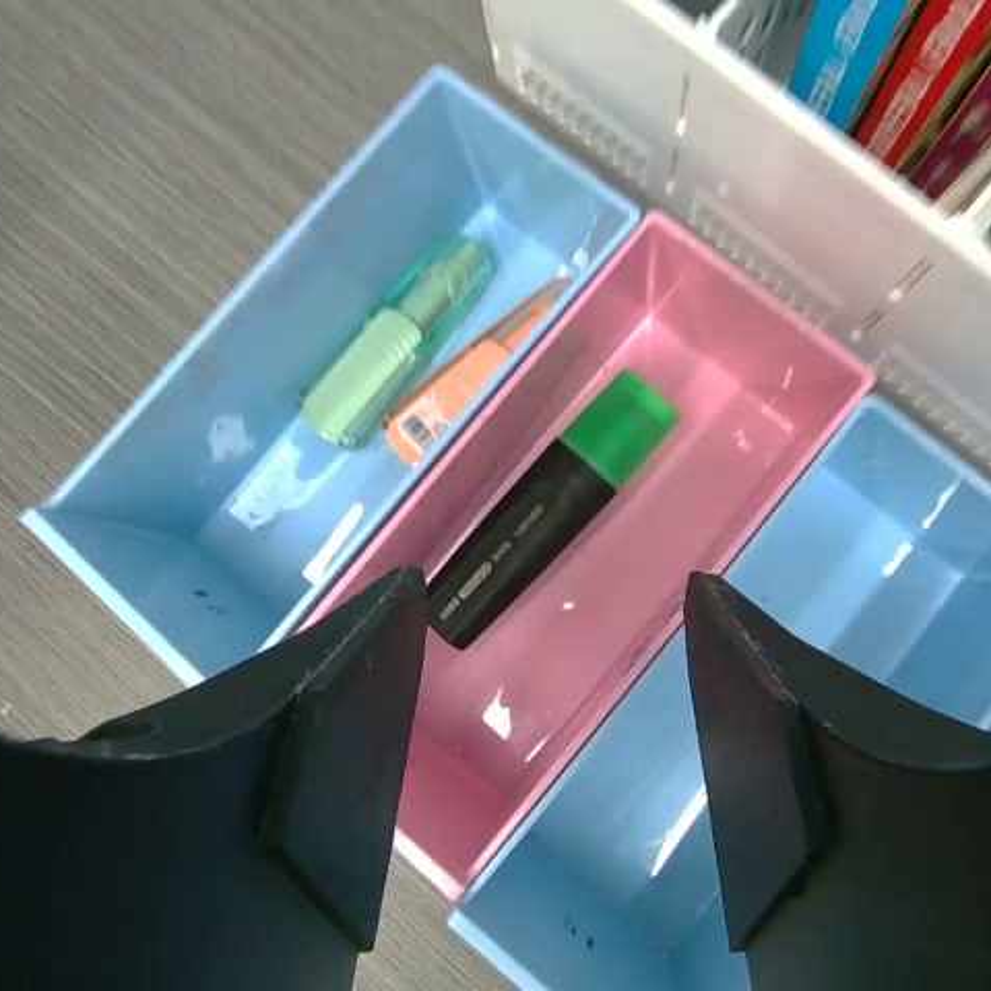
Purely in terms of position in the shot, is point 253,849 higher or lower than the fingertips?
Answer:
lower
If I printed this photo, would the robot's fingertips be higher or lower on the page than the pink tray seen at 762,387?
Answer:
lower
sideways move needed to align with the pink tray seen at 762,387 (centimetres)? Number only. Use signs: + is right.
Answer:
6.6
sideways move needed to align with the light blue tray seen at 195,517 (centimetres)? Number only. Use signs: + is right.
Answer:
-12.3
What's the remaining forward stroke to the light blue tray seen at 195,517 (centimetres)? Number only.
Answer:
8.5
